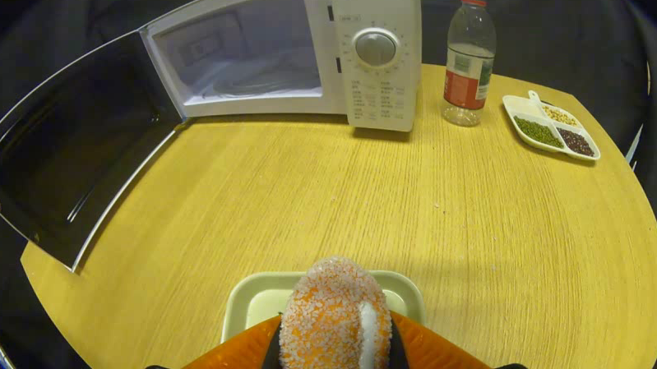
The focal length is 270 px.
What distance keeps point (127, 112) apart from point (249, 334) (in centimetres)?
39.8

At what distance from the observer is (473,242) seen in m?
0.196

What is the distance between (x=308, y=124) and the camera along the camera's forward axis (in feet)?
1.197

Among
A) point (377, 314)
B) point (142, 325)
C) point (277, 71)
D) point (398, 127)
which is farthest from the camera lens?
point (277, 71)

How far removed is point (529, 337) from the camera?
121 millimetres

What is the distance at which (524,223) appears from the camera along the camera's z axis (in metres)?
0.197

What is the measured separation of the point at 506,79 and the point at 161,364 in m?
0.785

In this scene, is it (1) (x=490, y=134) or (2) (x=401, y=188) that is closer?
(2) (x=401, y=188)

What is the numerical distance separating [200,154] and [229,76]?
0.728 feet

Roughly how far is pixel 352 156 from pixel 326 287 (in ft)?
0.686

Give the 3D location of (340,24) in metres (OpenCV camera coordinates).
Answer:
(0.010, -0.181, 0.213)

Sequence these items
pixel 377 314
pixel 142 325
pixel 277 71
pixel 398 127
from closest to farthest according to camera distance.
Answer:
1. pixel 377 314
2. pixel 142 325
3. pixel 398 127
4. pixel 277 71

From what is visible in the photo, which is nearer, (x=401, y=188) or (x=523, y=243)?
(x=523, y=243)

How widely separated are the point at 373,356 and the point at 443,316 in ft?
0.318

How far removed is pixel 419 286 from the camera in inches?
7.01

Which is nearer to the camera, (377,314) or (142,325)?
(377,314)

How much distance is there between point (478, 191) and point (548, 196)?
9.3 cm

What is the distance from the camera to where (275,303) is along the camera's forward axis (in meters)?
0.183

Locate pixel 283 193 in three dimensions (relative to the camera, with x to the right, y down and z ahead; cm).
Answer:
(-4.8, 1.0, 27.4)

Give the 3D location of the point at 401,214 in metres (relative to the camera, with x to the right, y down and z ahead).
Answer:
(0.067, 0.031, 0.232)

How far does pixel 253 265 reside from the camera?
21.5 centimetres

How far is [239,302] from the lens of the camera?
0.581 ft

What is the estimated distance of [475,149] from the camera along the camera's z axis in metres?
0.282
